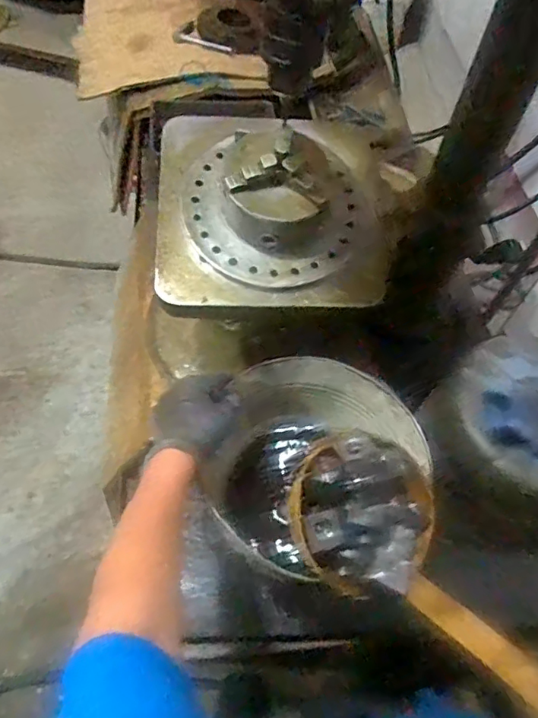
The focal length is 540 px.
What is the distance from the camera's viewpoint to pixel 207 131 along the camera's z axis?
0.670 meters

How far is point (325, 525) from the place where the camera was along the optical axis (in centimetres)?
45.5

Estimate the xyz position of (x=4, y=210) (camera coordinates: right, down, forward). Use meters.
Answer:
(-1.057, -0.593, 2.164)

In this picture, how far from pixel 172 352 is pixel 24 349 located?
4.270ft

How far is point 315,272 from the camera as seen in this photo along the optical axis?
2.020 feet

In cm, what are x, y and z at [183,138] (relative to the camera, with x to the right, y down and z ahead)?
(-10.6, -27.4, 67.3)

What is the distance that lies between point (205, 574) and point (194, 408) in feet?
0.831

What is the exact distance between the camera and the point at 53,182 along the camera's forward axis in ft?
7.281

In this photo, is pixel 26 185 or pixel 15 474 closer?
pixel 15 474

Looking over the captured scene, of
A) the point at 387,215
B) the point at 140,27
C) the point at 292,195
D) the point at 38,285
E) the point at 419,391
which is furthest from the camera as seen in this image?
the point at 38,285

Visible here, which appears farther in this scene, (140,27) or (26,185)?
(26,185)

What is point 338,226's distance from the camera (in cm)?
63.3

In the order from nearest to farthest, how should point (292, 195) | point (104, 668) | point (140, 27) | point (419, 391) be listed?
point (104, 668) < point (292, 195) < point (419, 391) < point (140, 27)

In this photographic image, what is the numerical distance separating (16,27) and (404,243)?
2411 millimetres

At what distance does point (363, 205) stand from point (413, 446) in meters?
0.285

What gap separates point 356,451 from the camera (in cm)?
48.1

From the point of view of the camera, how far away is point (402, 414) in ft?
1.936

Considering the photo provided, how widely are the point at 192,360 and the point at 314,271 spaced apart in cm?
23.8

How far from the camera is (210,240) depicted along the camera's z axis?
619 mm

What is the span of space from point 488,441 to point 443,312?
0.235 m

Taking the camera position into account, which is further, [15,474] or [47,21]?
[47,21]

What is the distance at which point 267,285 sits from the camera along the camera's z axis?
1.989 ft

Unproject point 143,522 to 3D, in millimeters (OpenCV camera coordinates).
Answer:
(-92, 120, 401)
